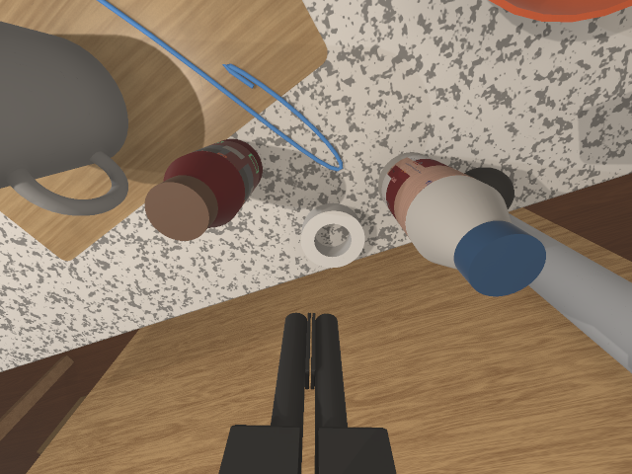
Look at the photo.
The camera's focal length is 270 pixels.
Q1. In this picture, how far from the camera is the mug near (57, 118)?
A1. 14.7 cm

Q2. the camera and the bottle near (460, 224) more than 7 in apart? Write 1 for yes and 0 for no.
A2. 0

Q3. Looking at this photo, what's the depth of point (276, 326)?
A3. 71.7 cm

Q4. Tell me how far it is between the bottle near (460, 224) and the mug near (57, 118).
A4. 21.8 cm

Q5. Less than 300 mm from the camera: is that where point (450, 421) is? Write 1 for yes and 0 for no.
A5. 0

